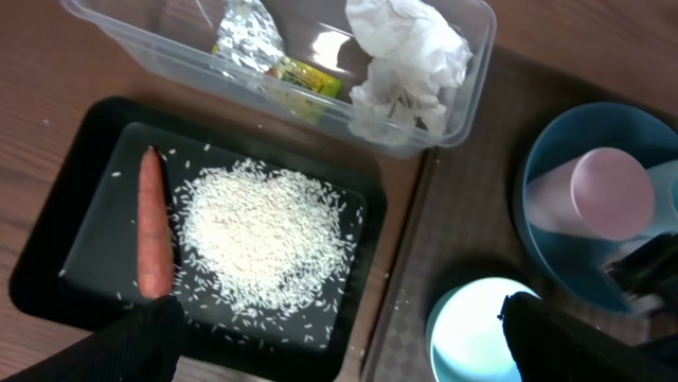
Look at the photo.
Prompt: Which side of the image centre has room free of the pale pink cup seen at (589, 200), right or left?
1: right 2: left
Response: 2

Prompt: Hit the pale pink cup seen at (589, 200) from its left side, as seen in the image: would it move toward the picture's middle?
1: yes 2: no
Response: 2

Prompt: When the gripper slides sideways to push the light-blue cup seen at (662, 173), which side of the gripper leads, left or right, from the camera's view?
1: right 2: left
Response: 1

